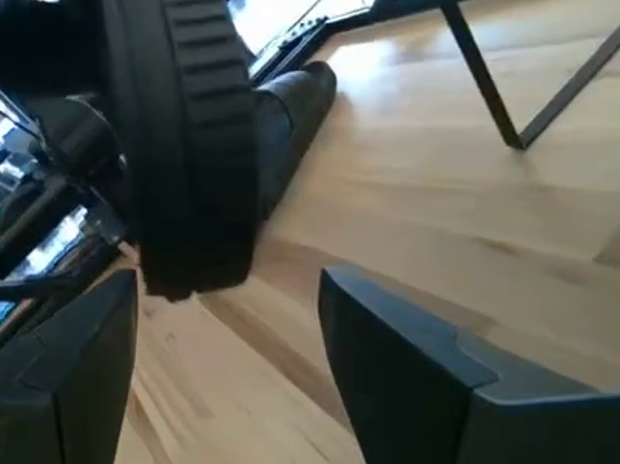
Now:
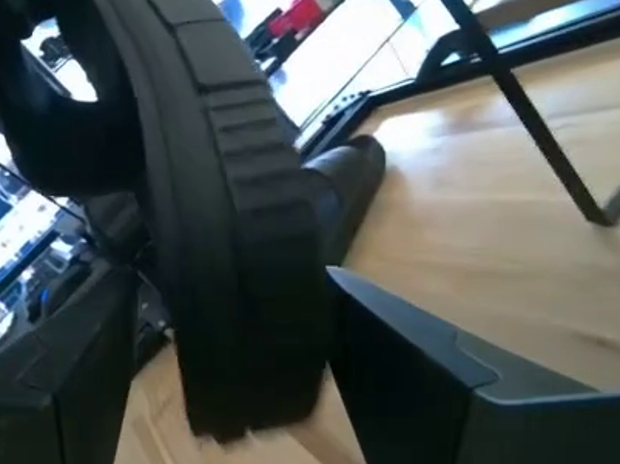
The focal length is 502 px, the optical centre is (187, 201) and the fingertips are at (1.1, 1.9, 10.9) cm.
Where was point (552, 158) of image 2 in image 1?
[484, 85]
